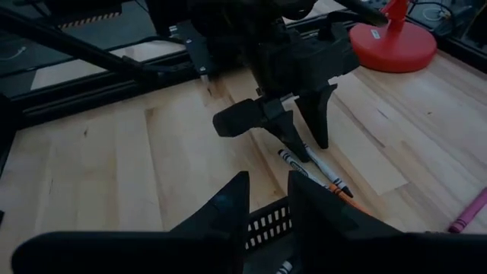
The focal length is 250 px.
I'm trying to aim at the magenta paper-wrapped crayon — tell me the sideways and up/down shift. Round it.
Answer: right 0.22 m; down 0.10 m
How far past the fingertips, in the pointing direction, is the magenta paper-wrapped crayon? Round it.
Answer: 0.11 m
